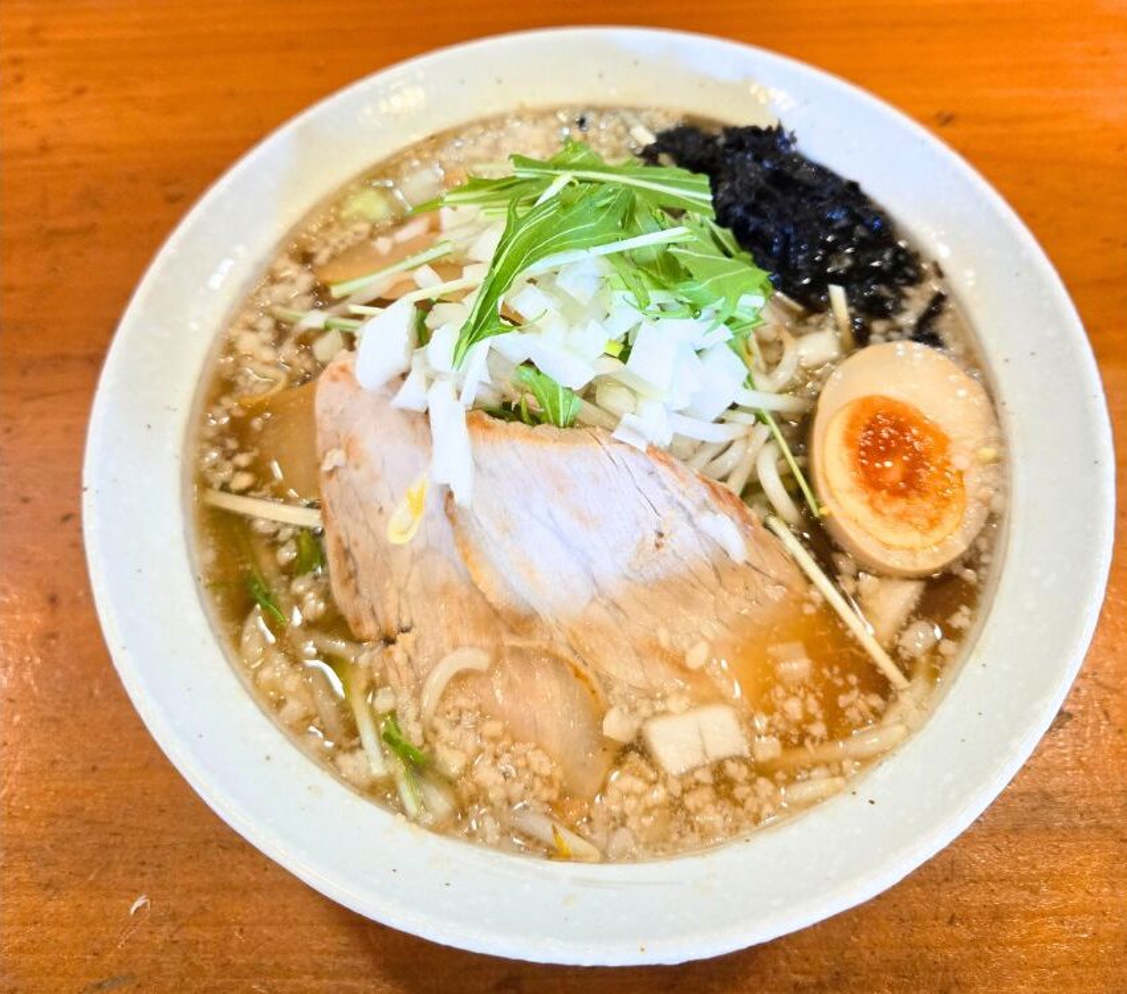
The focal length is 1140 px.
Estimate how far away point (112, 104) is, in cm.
36.0
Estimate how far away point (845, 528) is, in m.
0.265
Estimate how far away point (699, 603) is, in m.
0.260
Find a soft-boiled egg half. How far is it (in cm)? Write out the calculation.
Pixel: (904, 459)
Edge pixels: (896, 342), (912, 575)
Size in pixels = sqrt((912 - 896)^2 + (575 - 342)^2) = 234 px
Real size ≈ 5.5 cm
Distance from the camera = focal length * real size / size in pixels = 1140 * 5.5 / 234 = 26.8 cm
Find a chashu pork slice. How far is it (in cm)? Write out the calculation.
Pixel: (435, 582)
Edge pixels: (316, 399), (586, 793)
Size in pixels = sqrt((586 - 316)^2 + (793 - 399)^2) = 478 px
Real size ≈ 11.0 cm
Distance from the camera = focal length * real size / size in pixels = 1140 * 11.0 / 478 = 26.2 cm
